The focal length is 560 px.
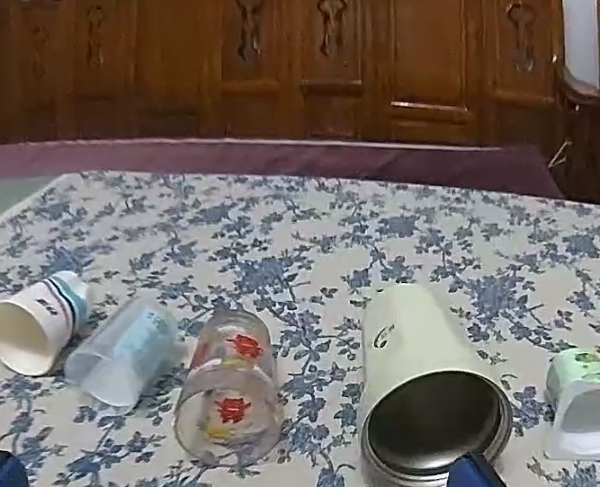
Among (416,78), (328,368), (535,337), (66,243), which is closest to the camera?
(328,368)

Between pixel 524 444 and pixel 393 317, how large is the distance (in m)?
0.13

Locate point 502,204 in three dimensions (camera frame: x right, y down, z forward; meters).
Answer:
(0.275, -0.058, 0.719)

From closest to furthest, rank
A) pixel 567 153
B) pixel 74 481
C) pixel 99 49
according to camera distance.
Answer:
pixel 74 481
pixel 567 153
pixel 99 49

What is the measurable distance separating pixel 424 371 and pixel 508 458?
0.12 m

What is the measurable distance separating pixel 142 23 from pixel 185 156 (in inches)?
19.33

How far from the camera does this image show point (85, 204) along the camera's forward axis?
0.75 metres

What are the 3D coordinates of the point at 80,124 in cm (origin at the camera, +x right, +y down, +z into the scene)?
(-66.3, -38.1, 158.9)

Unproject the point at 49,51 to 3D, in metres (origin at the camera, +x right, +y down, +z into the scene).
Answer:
(-0.770, -0.632, 1.561)

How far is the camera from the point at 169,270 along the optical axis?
0.57m

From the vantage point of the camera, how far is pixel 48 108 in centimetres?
160.1

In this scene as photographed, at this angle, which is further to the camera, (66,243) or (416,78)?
(416,78)

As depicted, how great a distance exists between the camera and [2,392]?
393mm

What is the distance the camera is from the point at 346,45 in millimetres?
1368

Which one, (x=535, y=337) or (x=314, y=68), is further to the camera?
(x=314, y=68)

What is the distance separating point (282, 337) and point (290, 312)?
0.123 feet

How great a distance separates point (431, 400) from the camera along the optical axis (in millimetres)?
333

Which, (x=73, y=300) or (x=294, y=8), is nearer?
(x=73, y=300)

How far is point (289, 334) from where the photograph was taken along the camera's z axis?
0.46 metres

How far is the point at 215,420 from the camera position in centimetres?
36.5

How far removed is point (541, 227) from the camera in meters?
0.66

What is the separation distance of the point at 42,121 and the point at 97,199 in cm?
105.7

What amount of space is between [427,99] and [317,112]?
0.937 ft
